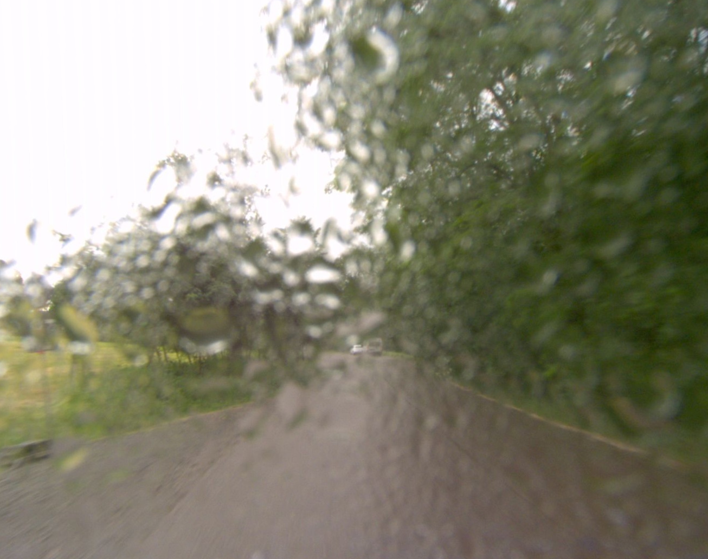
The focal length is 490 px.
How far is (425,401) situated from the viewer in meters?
14.4

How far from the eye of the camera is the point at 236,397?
1632 centimetres

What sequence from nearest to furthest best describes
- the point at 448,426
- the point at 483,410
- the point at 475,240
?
the point at 448,426
the point at 483,410
the point at 475,240

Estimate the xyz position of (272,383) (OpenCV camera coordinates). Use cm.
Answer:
(-369, 461, 2121)

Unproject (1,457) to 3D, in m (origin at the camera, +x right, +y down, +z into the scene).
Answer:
(-5.25, 2.61, 6.53)

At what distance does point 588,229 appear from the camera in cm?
731

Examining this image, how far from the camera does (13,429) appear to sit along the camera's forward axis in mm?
9353

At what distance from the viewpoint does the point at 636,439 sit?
736cm

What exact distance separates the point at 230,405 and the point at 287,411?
3562 millimetres

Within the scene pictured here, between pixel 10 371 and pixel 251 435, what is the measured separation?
58.6 feet

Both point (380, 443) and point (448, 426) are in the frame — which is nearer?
point (380, 443)

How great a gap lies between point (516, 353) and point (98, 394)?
10.9 metres

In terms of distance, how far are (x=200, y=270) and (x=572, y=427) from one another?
1469cm

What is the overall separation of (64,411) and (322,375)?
79.0 ft

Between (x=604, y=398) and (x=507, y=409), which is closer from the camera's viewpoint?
(x=604, y=398)

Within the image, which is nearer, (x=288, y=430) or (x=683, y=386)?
(x=683, y=386)

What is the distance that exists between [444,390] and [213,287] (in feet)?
36.1

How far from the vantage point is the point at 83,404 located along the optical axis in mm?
10809

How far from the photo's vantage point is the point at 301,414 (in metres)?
11.8

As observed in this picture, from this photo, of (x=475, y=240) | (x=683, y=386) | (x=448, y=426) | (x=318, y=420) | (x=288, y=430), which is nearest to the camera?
(x=683, y=386)

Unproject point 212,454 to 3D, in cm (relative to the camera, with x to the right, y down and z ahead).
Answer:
(-236, 287, 763)

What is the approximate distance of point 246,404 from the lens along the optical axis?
1593cm

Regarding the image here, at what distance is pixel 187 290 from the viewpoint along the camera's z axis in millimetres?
17676
